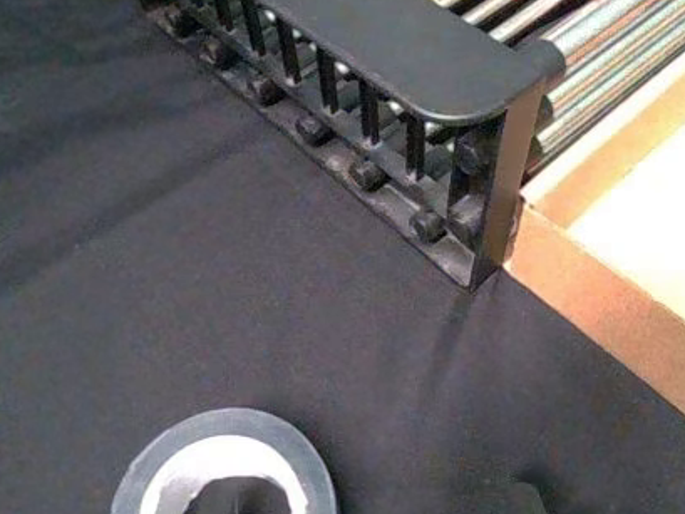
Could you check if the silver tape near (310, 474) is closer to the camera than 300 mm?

Yes.

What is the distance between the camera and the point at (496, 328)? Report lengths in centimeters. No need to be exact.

The camera is 21 cm from the point at (496, 328).

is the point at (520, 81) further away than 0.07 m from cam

Yes.

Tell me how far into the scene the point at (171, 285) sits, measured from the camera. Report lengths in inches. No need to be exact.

Approximately 9 in.

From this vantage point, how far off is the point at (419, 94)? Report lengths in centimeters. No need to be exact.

I'd say 15 cm.

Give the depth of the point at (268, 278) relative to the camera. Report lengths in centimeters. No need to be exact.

Depth: 23 cm.

